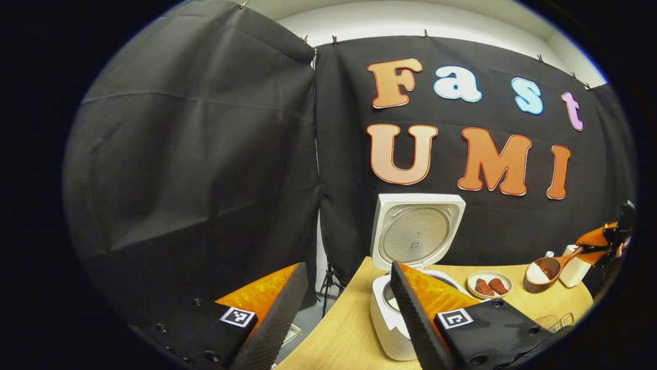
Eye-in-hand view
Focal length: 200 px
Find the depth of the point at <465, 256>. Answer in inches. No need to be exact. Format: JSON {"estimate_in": 27}
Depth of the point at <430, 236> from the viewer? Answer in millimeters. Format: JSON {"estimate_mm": 410}
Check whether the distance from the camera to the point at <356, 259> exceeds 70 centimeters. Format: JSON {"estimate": true}
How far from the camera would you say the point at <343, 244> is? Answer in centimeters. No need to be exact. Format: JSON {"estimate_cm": 103}
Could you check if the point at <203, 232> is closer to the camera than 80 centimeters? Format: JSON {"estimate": true}
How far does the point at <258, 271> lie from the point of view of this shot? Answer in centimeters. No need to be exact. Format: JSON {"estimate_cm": 64}
